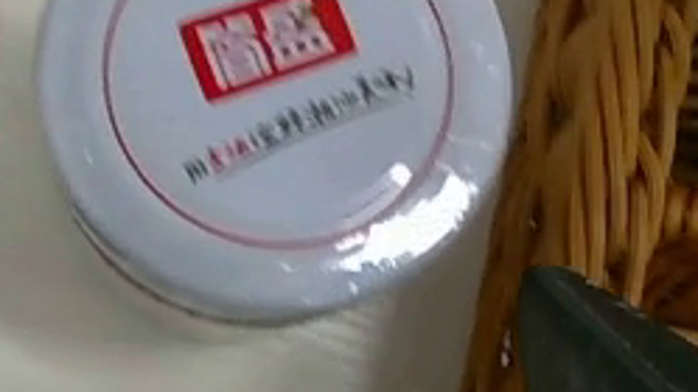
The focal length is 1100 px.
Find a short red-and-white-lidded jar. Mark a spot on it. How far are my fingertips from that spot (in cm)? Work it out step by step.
Where the fingertips would meet: pixel (238, 291), depth ≈ 14.9 cm
Short red-and-white-lidded jar: pixel (270, 79), depth ≈ 13.9 cm
Forward = object depth − fingertip depth = 13.9 − 14.9 = -1.0 cm
Right of the fingertips ≈ 0.4 cm
Down from the fingertips ≈ -2.8 cm
Straight-line distance = √(forward² + right² + down²) = √((-1.0)² + 0.4² + (-2.8)²) = 3.0 cm
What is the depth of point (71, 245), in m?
0.225
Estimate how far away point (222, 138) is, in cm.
13.7
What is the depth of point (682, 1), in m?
0.185
